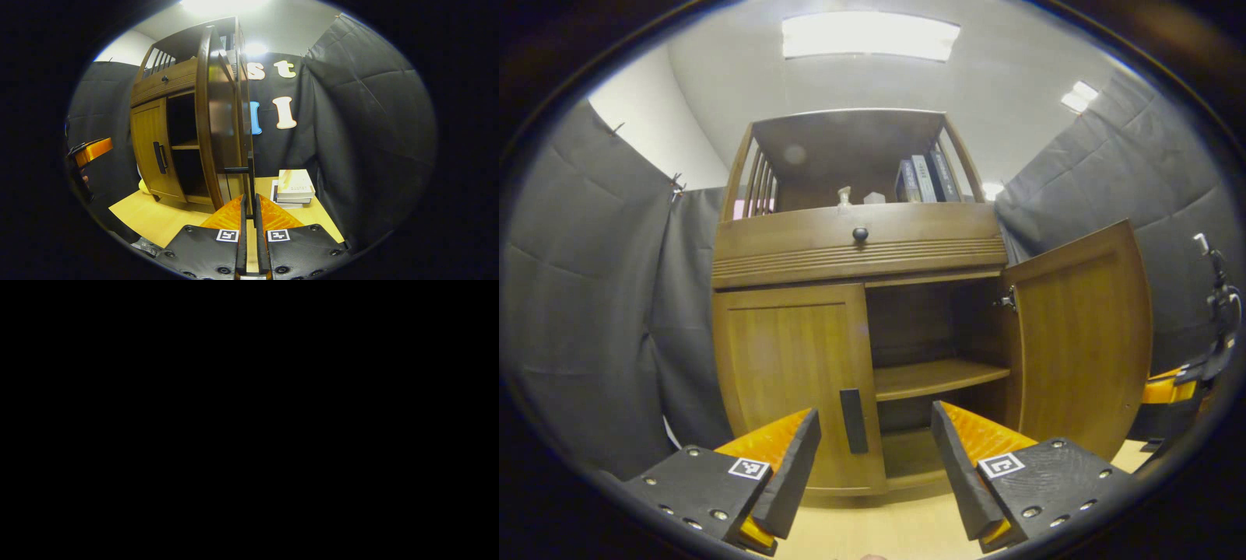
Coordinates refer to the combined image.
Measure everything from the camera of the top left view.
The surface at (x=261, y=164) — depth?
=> 108.1 centimeters
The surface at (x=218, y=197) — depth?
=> 11.0 centimeters
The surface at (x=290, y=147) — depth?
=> 105.8 centimeters
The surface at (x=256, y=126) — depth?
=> 100.5 centimeters
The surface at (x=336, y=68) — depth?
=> 53.0 centimeters
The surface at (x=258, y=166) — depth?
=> 108.6 centimeters
